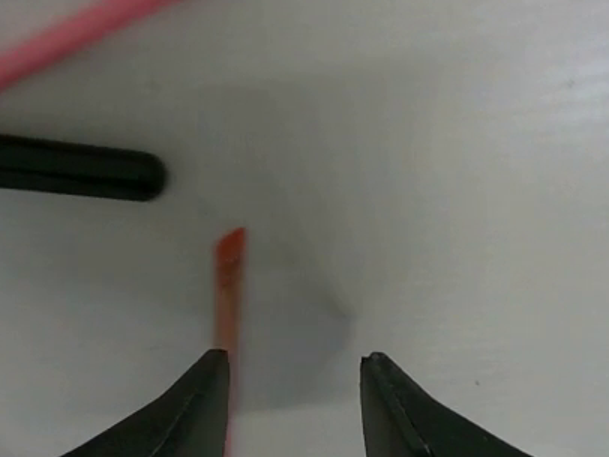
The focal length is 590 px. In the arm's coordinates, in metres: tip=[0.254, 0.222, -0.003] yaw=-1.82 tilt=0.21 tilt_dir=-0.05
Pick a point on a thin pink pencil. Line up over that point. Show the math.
Thin pink pencil: pixel (231, 282)
Where the gripper would land: (296, 319)
Offset right in the image: about -0.017 m
Offset up in the image: about 0.013 m
Image right, in the arm's axes = (cos(yaw), sin(yaw)) = (cos(-1.82), sin(-1.82)) = (-0.247, -0.969)
Image up, in the arm's axes = (-sin(yaw), cos(yaw)) = (0.969, -0.247)
Move = offset right * image right + offset up * image up = -0.017 * (-0.247, -0.969) + 0.013 * (0.969, -0.247) = (0.017, 0.013) m
Target = tip + move = (0.254, 0.222) + (0.017, 0.013) = (0.271, 0.235) m
Distance to move = sqrt(0.017^2 + 0.013^2) = 0.021 m
Lined up before the move (within 0.02 m)? 0.021 >= 0.02, so no
